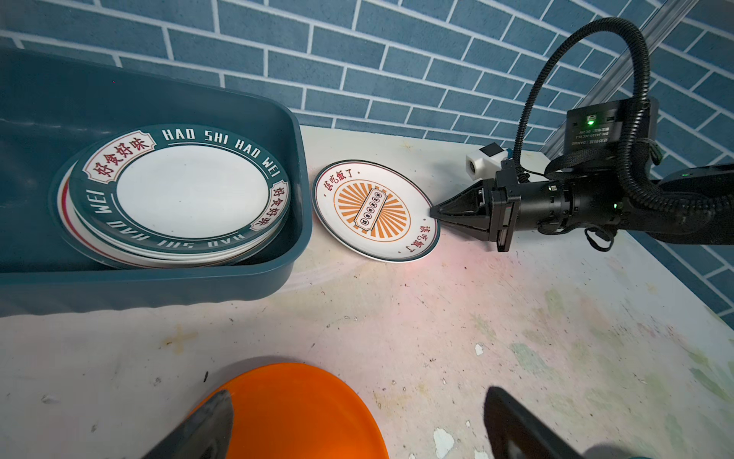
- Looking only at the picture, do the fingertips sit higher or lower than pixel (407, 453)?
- Higher.
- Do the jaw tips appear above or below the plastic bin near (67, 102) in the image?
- Below.
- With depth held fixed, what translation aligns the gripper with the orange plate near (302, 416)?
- Left: 4cm; down: 10cm.
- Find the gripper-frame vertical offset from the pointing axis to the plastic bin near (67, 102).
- Up: 10cm.
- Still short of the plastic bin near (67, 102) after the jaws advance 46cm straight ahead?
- No.
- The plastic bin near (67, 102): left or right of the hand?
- Left.
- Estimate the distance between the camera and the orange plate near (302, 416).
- 19cm.
